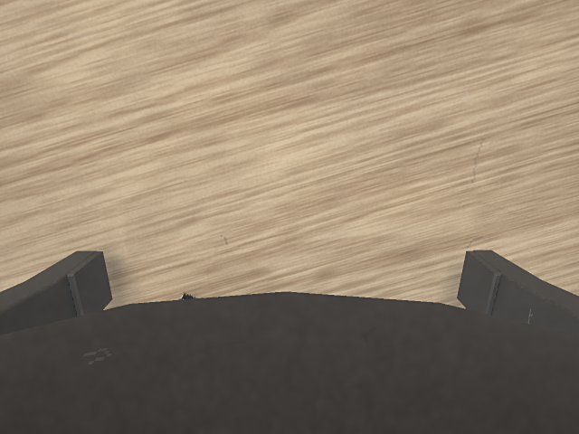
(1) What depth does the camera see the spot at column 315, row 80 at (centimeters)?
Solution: 9.1
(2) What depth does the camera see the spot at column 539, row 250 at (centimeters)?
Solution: 11.3
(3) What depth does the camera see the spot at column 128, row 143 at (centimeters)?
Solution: 9.3
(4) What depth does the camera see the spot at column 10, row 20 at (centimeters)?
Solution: 8.2
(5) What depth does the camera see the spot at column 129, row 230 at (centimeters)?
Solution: 10.1
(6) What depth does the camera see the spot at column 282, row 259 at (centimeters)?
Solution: 10.7
